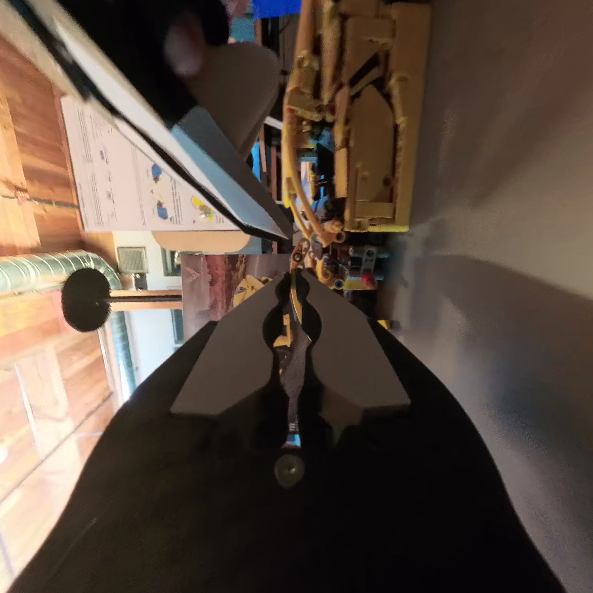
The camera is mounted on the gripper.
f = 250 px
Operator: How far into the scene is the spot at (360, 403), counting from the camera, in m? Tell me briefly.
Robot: Around 0.066 m.
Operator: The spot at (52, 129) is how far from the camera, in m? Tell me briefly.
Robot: Looks like 3.051 m.
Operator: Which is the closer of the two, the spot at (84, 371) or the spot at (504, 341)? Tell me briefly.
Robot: Should be the spot at (504, 341).
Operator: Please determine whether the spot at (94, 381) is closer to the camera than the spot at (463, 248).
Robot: no
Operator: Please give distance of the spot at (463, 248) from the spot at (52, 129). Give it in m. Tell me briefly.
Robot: Around 4.711 m.
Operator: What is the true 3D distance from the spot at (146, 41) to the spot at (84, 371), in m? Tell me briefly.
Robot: About 4.712 m apart.
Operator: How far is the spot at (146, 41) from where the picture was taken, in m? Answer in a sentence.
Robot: It's roughly 0.080 m from the lens.
